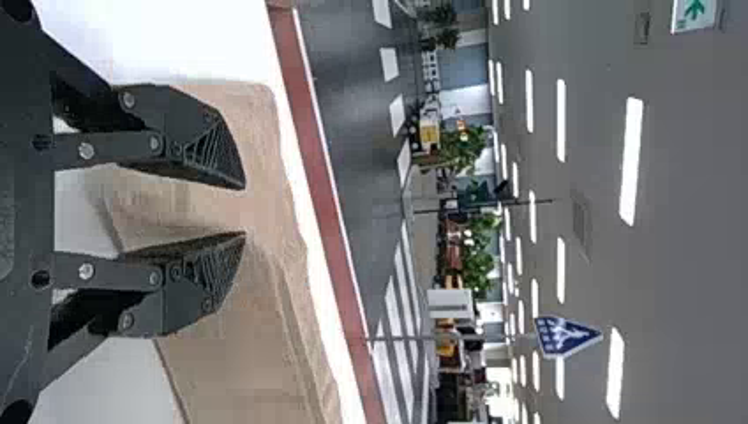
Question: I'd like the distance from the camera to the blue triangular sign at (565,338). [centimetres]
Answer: 307.6 centimetres

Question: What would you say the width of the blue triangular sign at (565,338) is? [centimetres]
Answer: 48.8 centimetres

